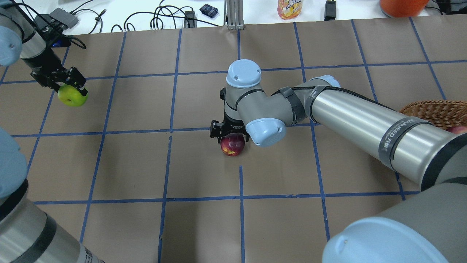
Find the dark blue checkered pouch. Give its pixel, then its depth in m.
(211, 11), 1.209 m
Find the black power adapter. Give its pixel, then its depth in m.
(193, 23), 1.161 m
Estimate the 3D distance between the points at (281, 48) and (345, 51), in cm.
24.7
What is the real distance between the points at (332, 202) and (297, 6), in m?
0.841
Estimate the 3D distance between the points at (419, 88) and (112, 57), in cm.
117.5
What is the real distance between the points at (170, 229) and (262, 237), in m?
0.273
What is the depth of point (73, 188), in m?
0.828
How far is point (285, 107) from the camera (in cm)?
53.3
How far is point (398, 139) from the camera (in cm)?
33.4
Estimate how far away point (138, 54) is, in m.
1.044
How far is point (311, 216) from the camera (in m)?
0.752
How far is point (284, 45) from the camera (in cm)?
102.5
